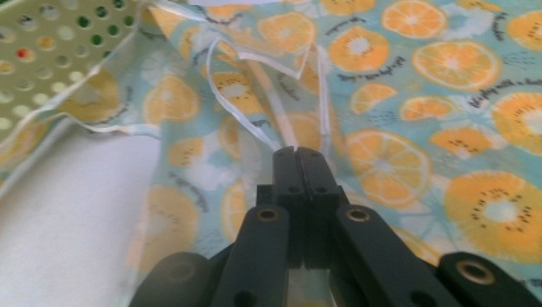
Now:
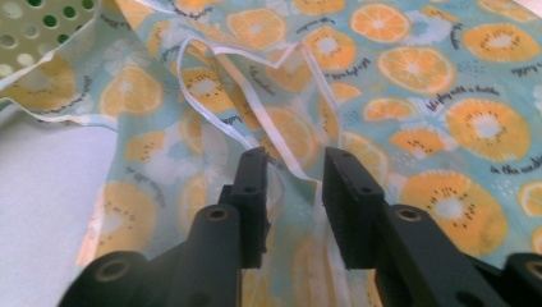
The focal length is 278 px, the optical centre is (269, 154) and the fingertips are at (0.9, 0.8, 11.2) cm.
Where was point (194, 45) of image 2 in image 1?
[223, 50]
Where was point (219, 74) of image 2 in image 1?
[248, 79]
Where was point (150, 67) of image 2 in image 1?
[186, 76]
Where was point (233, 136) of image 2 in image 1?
[262, 139]
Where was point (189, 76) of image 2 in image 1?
[220, 79]
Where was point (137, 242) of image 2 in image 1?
[181, 244]
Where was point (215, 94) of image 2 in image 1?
[245, 97]
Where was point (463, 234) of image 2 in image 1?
[518, 239]
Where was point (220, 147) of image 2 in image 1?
[253, 153]
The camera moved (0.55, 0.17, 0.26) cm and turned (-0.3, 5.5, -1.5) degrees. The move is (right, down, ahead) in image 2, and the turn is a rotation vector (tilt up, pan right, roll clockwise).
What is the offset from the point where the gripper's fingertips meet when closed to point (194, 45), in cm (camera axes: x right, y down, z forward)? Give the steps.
Match in image 1: (223, 50)
Lens distortion: small
With the camera's turn undone = (223, 50) rotated by (0.3, -5.5, 1.5) degrees = (198, 45)
Shift in x = 198 - 194 = 4 px, too small to triangulate
Estimated depth ≈ 17.1 cm
Right of the camera = (x - centre x) × depth / focal length = (194 - 269) × 17.1 / 278 = -4.6 cm
Down from the camera = (y - centre y) × depth / focal length = (45 - 154) × 17.1 / 278 = -6.7 cm
Offset = (right, down, depth) - fingertips = (-4.6, -6.7, 17.1) - (0.9, 0.8, 11.2) = (-5.5, -7.5, 5.9) cm
If I closed now, would that point be between the fingertips? no
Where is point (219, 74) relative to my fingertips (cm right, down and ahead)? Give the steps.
Match in image 1: (248, 79)
Lens distortion: small
With the camera's turn undone = (248, 79) rotated by (0.3, -5.5, 1.5) degrees = (223, 76)
Shift in x = 223 - 219 = 4 px, too small to triangulate
Estimated depth ≈ 17.5 cm
Right of the camera = (x - centre x) × depth / focal length = (219 - 269) × 17.5 / 278 = -3.1 cm
Down from the camera = (y - centre y) × depth / focal length = (74 - 154) × 17.5 / 278 = -5.0 cm
Offset = (right, down, depth) - fingertips = (-3.1, -5.0, 17.5) - (0.9, 0.8, 11.2) = (-4.0, -5.8, 6.3) cm
If I closed now, would that point be between the fingertips? no
